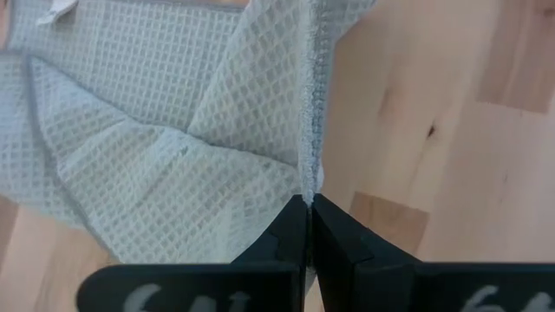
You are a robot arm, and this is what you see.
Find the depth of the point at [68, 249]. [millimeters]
About 220 millimeters from the camera.
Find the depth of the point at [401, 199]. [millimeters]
About 167 millimeters from the camera.
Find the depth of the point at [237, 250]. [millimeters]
About 158 millimeters from the camera.
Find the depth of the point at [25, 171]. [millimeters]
About 194 millimeters from the camera.
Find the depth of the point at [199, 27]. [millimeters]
About 187 millimeters from the camera.
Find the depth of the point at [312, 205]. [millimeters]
About 95 millimeters from the camera.
